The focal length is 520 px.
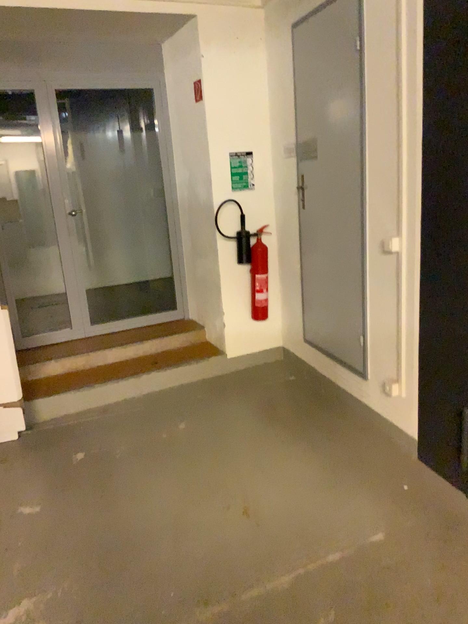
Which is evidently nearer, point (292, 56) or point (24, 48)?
point (292, 56)

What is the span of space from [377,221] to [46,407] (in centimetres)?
247

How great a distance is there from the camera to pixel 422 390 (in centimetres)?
267

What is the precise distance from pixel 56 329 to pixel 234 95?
2.45 metres

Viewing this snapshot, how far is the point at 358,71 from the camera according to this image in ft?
8.95

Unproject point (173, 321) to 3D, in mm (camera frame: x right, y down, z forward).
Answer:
(-541, 150, 4711)

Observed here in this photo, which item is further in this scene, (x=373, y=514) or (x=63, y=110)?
(x=63, y=110)

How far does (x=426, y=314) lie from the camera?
2.53 meters

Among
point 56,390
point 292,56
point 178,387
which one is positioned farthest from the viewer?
point 178,387

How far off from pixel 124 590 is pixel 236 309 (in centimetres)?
238

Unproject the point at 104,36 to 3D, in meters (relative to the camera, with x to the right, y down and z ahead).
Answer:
(-0.92, -1.93, 3.76)

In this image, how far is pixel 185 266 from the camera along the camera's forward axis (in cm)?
454

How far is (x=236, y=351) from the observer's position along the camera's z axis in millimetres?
4219

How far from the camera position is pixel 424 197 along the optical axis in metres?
2.40

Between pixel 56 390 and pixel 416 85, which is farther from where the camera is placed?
pixel 56 390

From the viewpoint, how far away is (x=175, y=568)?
2150mm

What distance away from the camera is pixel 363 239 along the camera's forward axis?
2.90 m

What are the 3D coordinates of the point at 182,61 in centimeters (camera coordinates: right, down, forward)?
(-39, -190, 406)

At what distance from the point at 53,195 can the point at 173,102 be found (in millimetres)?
1232

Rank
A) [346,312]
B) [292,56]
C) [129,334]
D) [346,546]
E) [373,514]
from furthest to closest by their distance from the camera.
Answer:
[129,334] > [292,56] > [346,312] > [373,514] > [346,546]

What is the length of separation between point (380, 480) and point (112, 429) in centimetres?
172

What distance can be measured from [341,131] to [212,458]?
2003 millimetres

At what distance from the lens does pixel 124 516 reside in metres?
2.51
